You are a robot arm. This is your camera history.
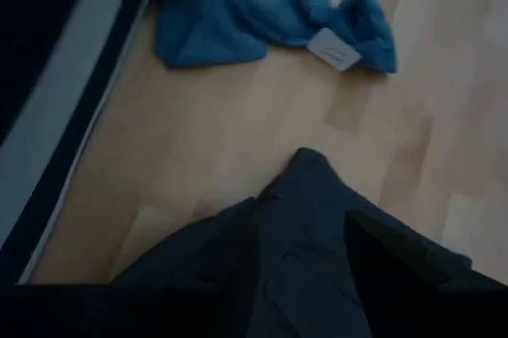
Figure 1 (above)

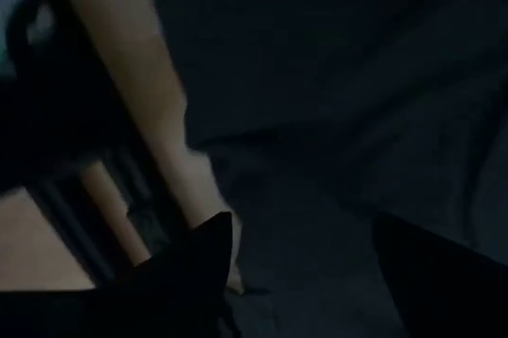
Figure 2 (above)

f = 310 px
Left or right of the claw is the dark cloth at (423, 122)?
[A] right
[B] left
A
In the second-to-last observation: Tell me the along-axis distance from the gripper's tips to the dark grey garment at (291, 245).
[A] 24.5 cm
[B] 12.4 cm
B
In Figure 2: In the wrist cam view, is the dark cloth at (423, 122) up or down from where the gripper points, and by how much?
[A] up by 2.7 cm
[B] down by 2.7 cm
A
